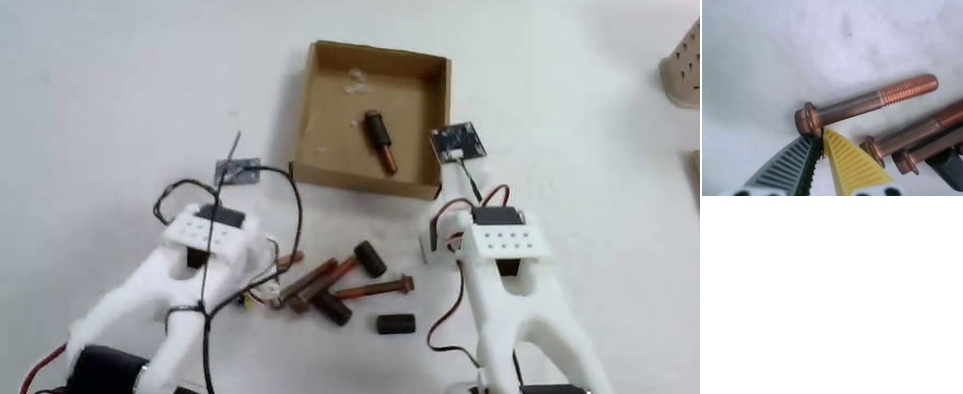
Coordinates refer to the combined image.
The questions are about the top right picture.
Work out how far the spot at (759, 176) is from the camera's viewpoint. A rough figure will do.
0.09 m
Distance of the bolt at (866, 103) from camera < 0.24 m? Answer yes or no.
Yes
